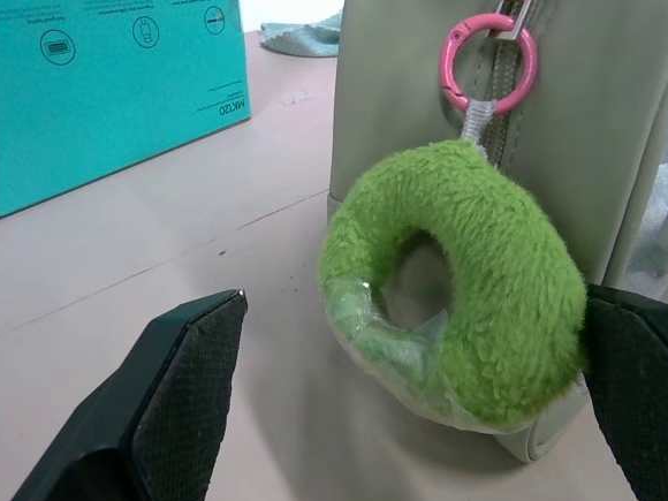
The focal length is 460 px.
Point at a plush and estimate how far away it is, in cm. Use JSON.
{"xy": [506, 354], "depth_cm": 8.5}
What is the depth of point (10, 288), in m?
0.21
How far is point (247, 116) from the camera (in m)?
0.37
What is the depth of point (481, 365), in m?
0.09
